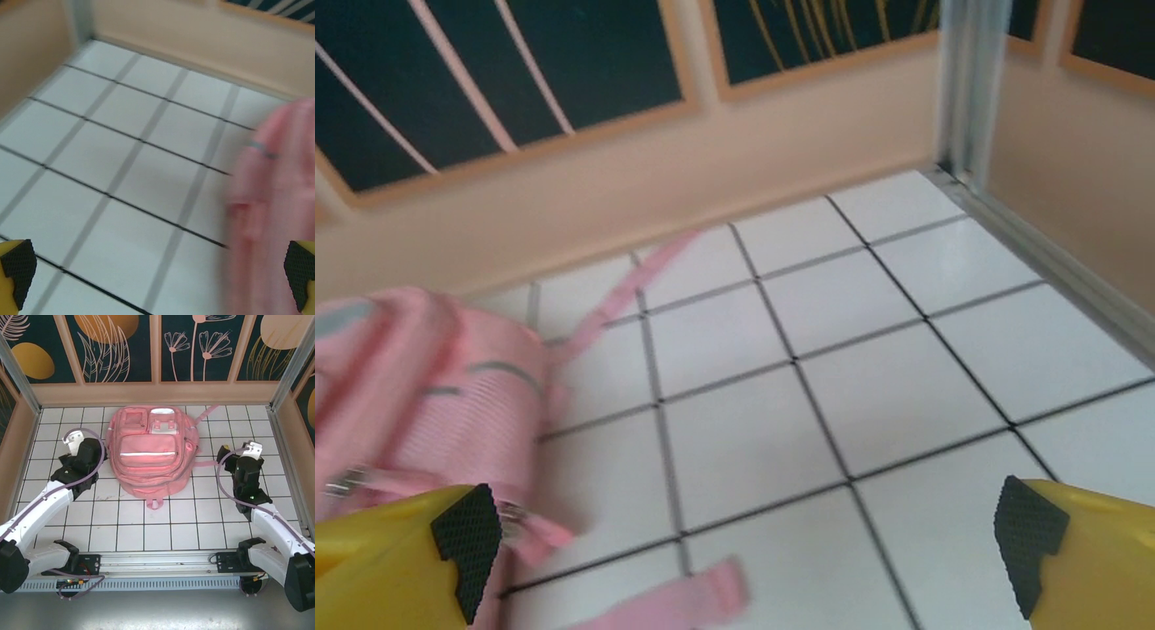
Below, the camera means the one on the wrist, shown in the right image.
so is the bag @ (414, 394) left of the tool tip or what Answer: Yes.
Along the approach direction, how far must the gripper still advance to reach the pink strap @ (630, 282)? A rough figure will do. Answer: 37 centimeters.
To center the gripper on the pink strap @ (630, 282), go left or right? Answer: Left.
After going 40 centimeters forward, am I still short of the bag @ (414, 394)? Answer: No.
